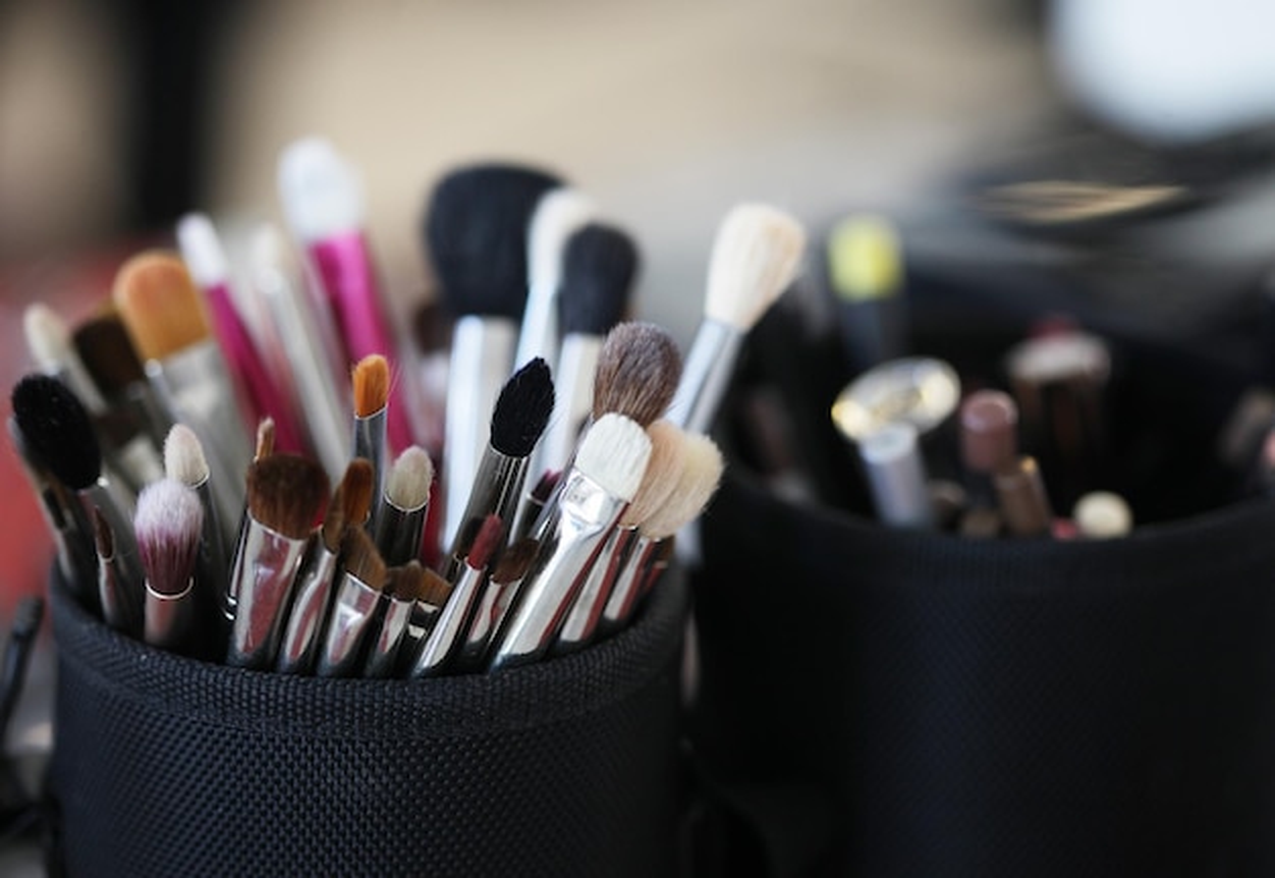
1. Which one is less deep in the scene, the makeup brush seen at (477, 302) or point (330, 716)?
point (330, 716)
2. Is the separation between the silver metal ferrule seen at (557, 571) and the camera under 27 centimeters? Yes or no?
No.
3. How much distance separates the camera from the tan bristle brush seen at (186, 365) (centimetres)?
41.7
